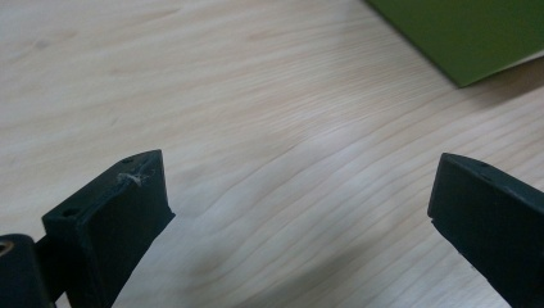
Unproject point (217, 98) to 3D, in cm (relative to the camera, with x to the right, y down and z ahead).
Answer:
(-3.2, -3.3, 16.5)

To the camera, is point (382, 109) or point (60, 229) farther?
point (382, 109)

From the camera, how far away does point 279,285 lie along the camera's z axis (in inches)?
4.46

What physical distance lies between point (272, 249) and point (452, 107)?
0.445 feet

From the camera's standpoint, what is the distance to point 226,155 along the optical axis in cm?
14.5

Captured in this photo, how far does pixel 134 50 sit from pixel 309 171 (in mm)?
143

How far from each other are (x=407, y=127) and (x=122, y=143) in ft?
0.51

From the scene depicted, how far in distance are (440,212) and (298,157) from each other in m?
0.08

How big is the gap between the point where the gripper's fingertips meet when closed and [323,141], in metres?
0.04

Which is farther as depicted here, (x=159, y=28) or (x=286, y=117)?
(x=159, y=28)

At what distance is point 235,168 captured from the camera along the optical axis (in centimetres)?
14.1

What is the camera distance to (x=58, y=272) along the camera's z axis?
0.06 m

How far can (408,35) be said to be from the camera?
191mm

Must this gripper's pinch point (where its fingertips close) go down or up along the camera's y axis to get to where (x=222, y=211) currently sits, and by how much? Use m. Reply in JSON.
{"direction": "down", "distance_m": 0.019}

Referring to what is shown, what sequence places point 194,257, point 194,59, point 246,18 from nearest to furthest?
point 194,257 → point 194,59 → point 246,18

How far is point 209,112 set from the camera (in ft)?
0.52

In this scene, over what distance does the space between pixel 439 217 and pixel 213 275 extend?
0.09 meters

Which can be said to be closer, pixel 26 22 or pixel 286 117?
pixel 286 117

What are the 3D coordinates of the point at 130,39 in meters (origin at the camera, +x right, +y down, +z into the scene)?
(-0.098, -0.079, 0.191)

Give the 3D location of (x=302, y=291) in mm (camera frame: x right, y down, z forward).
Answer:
(12, 56, 112)

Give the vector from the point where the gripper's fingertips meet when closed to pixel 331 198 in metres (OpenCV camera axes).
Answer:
(0.019, 0.014, 0.020)

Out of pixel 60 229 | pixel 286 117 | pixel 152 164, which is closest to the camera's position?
pixel 60 229

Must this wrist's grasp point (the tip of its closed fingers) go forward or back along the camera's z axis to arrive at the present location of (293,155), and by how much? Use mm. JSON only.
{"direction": "forward", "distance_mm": 32}

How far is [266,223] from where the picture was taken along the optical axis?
0.13 m

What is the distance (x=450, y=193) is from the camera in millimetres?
72

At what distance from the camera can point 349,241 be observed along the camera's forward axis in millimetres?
123

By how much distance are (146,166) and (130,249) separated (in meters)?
0.02
